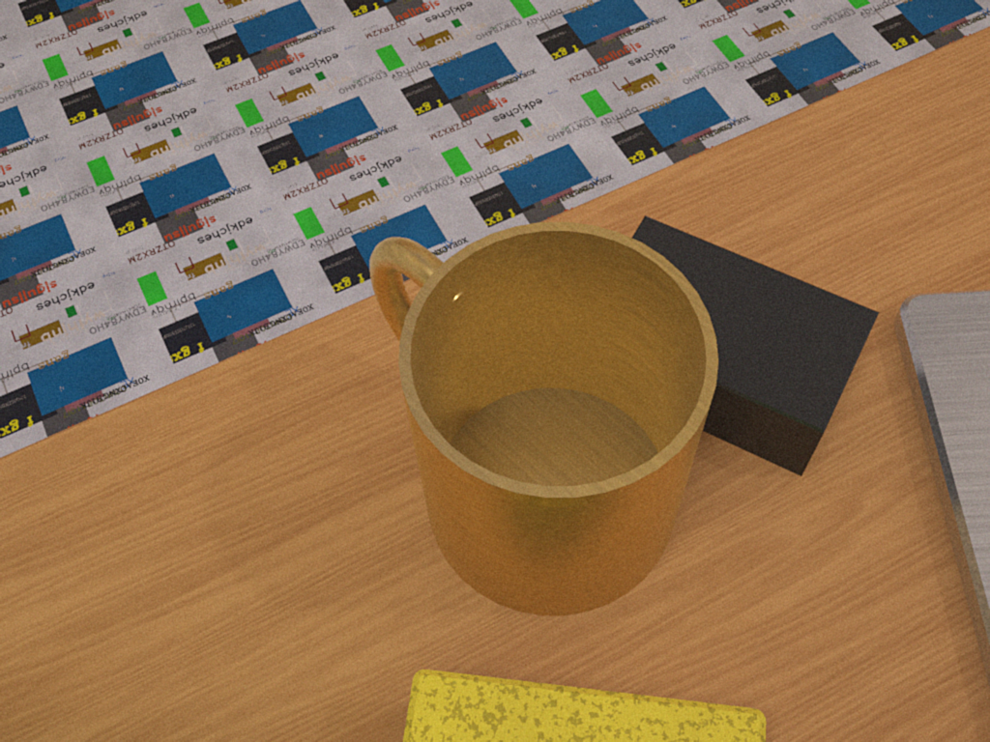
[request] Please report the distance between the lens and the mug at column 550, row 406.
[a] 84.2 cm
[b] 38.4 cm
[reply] [b] 38.4 cm
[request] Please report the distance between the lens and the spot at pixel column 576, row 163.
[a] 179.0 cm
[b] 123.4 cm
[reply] [b] 123.4 cm
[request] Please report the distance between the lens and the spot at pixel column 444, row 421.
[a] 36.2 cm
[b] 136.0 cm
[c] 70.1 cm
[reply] [a] 36.2 cm
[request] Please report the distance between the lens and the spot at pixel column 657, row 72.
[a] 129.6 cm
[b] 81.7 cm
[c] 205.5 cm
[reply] [a] 129.6 cm
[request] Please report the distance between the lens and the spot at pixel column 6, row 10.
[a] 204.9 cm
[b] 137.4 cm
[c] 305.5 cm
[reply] [b] 137.4 cm
